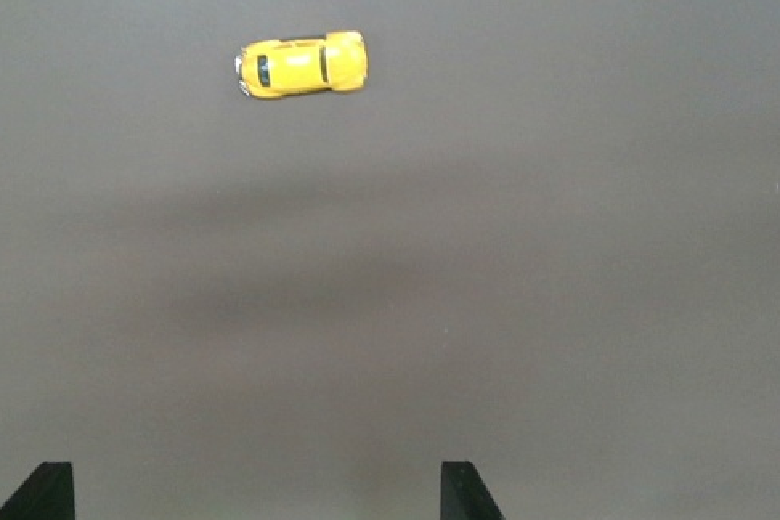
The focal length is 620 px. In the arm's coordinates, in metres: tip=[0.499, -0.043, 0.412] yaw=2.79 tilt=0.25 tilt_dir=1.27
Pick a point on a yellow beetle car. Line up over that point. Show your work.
Yellow beetle car: at (331, 61)
Where the gripper would land: (279, 152)
Offset right in the picture ≈ 0.045 m
Offset up in the picture ≈ 0.079 m
Picture right, in the arm's axes = (cos(yaw), sin(yaw)) = (cos(2.79), sin(2.79)) = (-0.939, 0.344)
Picture up, in the arm's axes = (-sin(yaw), cos(yaw)) = (-0.344, -0.939)
Move = offset right × picture right + offset up × picture up = 0.045 × (-0.939, 0.344) + 0.079 × (-0.344, -0.939) = (-0.069, -0.059) m
Target = tip + move = (0.499, -0.043) + (-0.069, -0.059) = (0.430, -0.102) m
Distance to move = √((-0.069)² + (-0.059)²) = 0.091 m
Lined up before the move (within 0.02 m)? 0.091 ≥ 0.02, so no
